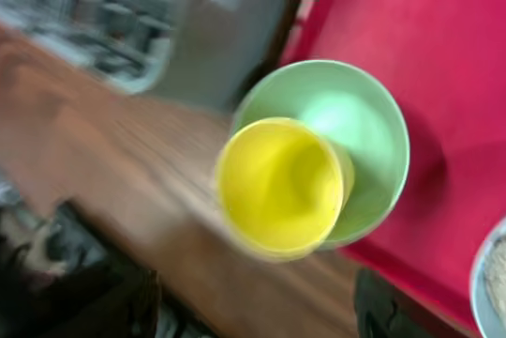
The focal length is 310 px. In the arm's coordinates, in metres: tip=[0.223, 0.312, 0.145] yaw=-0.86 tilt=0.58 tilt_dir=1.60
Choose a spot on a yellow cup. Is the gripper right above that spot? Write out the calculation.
Yellow cup: pixel (279, 186)
Spot straight below the gripper: (318, 226)
Gap right in the picture ≈ -0.048 m
Gap up in the picture ≈ 0.010 m
Picture right, in the arm's axes = (cos(yaw), sin(yaw)) = (cos(-0.86), sin(-0.86)) = (0.652, -0.758)
Picture up, in the arm's axes = (-sin(yaw), cos(yaw)) = (0.758, 0.652)
Move = gap right × picture right + gap up × picture up = -0.048 × (0.652, -0.758) + 0.010 × (0.758, 0.652) = (-0.024, 0.043) m
New position = tip + move = (0.223, 0.312) + (-0.024, 0.043) = (0.199, 0.355) m
Distance to move = √((-0.024)² + 0.043²) = 0.049 m
Lined up (within 0.02 m)? 0.049 ≥ 0.02, so no
